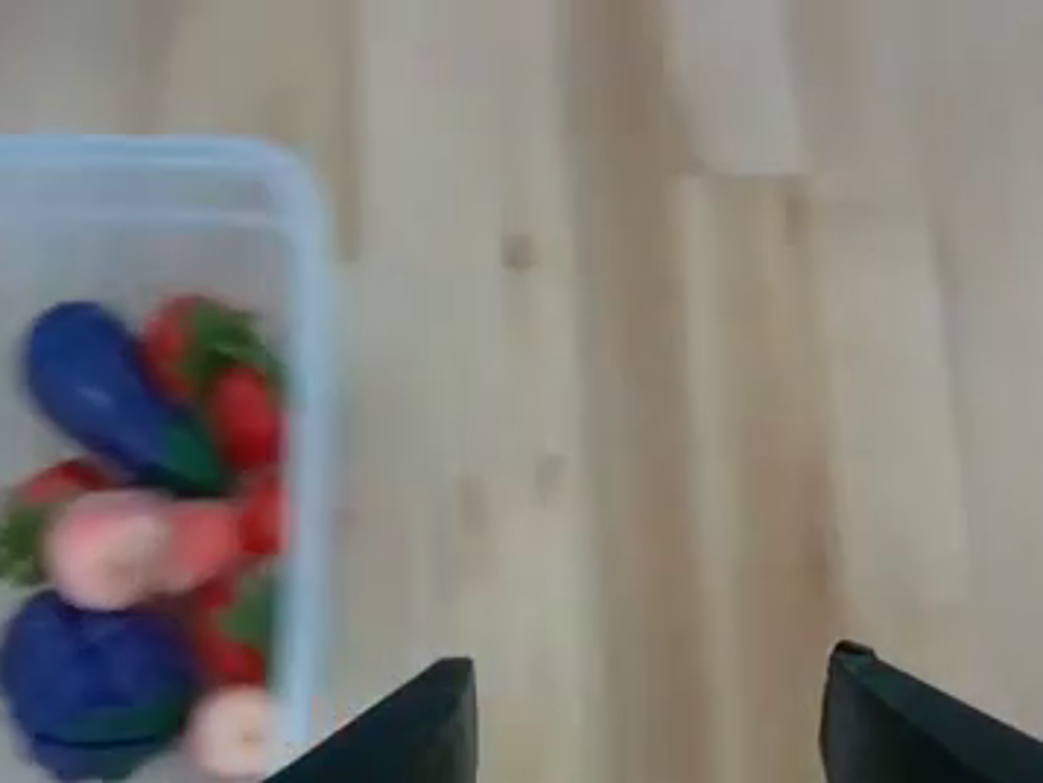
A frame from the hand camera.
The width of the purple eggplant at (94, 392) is 2.7 centimeters.
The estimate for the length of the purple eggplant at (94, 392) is 6.5 centimeters.
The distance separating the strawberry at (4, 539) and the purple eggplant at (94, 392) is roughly 4.9 centimeters.
